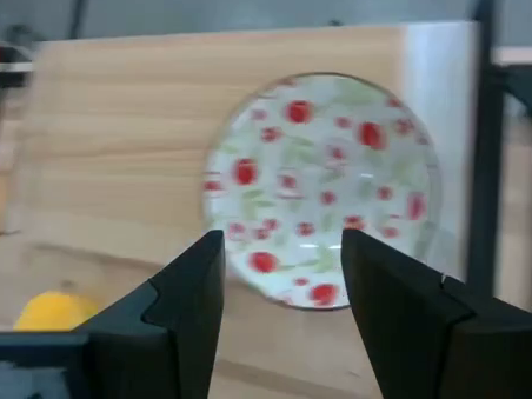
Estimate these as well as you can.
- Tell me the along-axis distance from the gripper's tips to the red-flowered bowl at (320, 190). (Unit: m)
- 0.115 m
